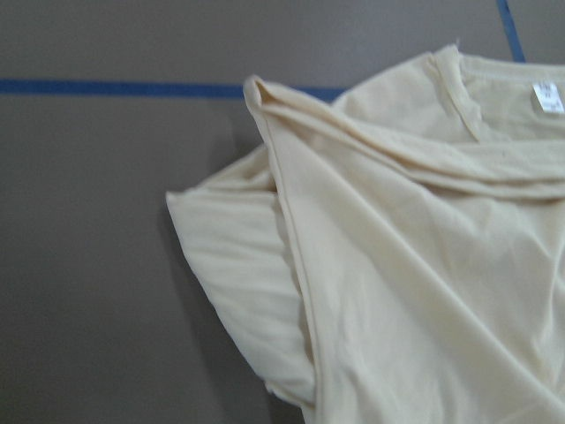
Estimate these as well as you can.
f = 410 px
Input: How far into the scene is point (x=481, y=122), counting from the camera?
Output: 27.6 cm.
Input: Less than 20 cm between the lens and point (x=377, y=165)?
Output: No.
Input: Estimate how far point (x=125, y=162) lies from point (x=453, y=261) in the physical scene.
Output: 19.3 cm.
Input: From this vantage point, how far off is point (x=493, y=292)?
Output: 24.4 cm.
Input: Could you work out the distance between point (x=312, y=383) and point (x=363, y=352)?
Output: 3.2 cm.
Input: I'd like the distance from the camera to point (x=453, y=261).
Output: 24.2 cm.
